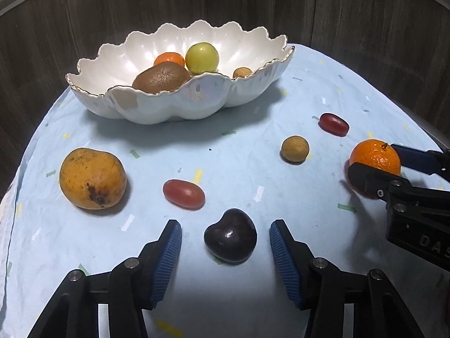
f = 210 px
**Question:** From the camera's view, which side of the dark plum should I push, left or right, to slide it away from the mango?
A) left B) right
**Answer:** A

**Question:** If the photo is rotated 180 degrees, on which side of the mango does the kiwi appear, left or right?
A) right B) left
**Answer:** B

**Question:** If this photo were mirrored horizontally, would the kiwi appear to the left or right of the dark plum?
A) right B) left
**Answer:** A

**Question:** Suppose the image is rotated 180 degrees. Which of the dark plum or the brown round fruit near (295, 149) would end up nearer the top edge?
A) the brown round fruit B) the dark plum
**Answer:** B

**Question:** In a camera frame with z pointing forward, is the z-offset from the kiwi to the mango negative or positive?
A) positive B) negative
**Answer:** B

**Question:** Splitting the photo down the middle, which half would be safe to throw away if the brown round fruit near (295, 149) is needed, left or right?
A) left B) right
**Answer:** A

